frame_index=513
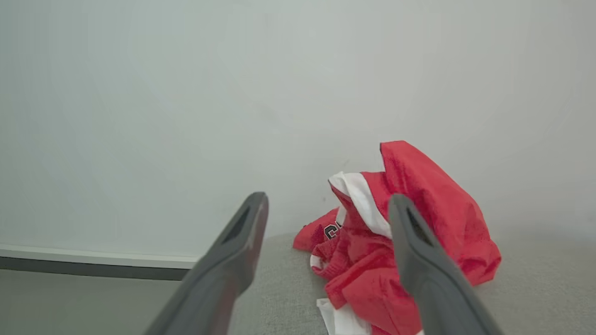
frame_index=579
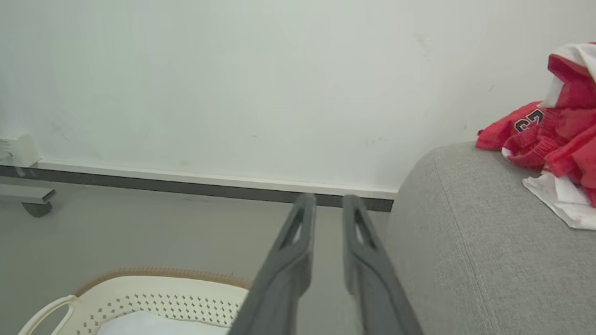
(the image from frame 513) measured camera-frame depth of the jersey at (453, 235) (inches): 9
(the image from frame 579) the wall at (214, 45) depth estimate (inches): 27
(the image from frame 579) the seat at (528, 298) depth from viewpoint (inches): 8
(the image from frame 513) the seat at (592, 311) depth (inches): 11
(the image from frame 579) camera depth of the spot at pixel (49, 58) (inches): 31
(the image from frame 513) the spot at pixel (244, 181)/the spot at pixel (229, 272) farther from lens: spot at pixel (244, 181)
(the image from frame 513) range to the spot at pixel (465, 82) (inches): 22
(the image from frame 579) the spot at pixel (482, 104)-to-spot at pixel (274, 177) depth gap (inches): 8
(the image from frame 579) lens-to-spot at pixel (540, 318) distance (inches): 8
